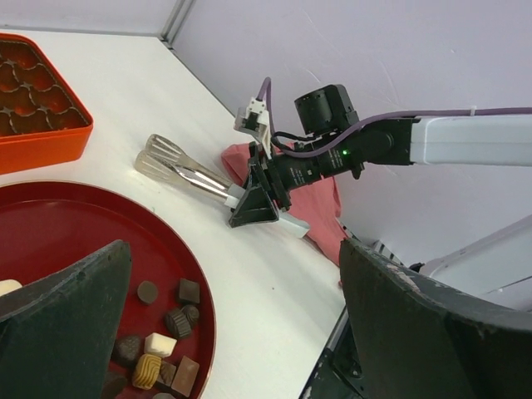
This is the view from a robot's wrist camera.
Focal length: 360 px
1. A person stands in front of the camera, facing it. Which of their hands, left or right, is farther from the red plate at [26, 228]?
left
2. Counting pixel columns from the left edge, does the red plate at [26, 228] come after the middle column?
no
